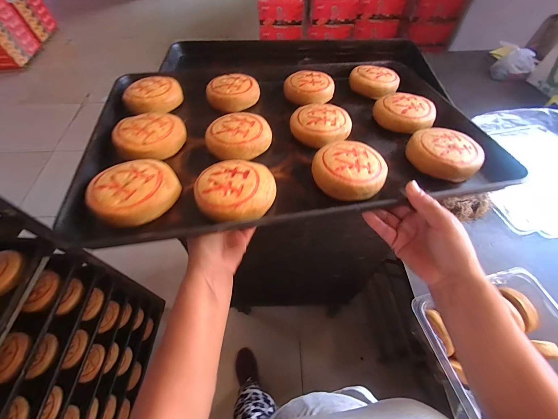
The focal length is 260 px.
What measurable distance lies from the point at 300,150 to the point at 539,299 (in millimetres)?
646

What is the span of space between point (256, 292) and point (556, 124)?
1450 mm

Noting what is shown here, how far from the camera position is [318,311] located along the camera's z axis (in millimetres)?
1326

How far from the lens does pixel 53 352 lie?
66.5 cm

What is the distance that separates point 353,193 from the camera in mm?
328

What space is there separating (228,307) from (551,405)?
0.353m

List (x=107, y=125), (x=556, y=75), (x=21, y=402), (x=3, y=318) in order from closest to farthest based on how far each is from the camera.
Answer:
(x=107, y=125) → (x=3, y=318) → (x=21, y=402) → (x=556, y=75)

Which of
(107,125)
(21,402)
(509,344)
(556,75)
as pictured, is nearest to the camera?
(509,344)

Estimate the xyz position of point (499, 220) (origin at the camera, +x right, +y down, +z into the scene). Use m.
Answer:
(0.709, 0.037, 0.821)

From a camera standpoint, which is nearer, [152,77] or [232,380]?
[152,77]

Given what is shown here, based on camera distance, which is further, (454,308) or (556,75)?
(556,75)

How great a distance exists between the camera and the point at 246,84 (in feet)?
1.569

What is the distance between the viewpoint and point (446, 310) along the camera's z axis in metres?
0.290

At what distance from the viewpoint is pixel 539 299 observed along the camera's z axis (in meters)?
0.572

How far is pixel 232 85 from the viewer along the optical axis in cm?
47.2

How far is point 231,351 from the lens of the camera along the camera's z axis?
1.203 meters

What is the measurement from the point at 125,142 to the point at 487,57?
173.4 centimetres

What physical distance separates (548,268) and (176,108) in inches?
42.81

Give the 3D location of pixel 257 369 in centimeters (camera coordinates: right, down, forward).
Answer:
(-10.1, 76.3, 121.9)

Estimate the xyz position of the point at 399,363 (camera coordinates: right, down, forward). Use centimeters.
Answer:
(48.2, 61.3, 101.7)

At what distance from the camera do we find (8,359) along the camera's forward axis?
0.561m

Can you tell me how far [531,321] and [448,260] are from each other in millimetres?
515

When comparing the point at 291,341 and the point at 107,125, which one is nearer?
the point at 107,125
